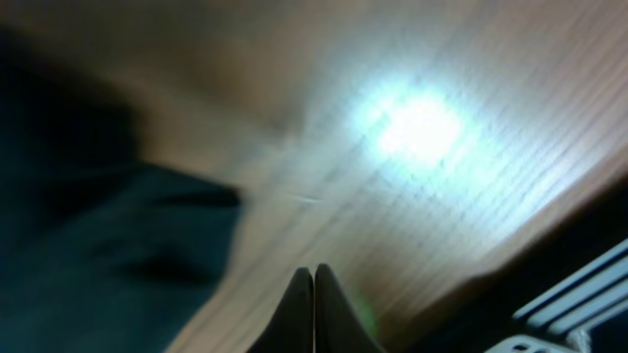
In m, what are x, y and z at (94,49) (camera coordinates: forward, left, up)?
(0.104, 0.071, 0.041)

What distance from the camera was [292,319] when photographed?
0.217ft

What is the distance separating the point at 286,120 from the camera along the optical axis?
122 millimetres

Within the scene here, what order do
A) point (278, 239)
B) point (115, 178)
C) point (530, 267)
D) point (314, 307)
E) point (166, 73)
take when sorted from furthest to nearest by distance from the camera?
point (530, 267), point (278, 239), point (115, 178), point (166, 73), point (314, 307)

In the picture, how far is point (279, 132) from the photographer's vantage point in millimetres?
125

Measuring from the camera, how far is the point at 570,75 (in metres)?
0.120

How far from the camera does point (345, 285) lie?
0.594 feet

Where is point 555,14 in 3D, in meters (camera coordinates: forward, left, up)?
(0.107, -0.083, 0.055)

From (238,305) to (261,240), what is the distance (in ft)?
0.180

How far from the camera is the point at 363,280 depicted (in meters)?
0.180

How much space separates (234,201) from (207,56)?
0.206 ft

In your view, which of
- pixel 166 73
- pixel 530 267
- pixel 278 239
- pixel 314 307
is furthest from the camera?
pixel 530 267

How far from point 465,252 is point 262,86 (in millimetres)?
138

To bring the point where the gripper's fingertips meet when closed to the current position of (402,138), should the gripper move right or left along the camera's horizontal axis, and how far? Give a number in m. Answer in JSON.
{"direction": "right", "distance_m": 0.038}

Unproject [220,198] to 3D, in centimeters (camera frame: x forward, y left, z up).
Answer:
(14.1, 4.0, -1.0)

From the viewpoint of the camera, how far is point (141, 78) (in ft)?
0.362

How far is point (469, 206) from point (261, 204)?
0.327 ft

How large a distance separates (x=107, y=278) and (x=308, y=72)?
0.480ft

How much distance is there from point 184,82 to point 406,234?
0.123 metres

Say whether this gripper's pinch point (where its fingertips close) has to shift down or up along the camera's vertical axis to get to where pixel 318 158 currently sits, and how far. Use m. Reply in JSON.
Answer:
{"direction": "up", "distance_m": 0.042}

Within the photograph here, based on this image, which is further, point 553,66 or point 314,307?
point 553,66

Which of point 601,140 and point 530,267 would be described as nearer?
point 601,140

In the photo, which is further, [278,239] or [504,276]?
[504,276]

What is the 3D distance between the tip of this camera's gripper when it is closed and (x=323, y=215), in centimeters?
5.8

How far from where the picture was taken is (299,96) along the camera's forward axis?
0.386 ft

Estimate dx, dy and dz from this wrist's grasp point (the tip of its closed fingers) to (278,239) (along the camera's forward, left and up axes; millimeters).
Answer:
(63, 16, 3)

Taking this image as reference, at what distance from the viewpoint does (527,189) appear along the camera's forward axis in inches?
5.92
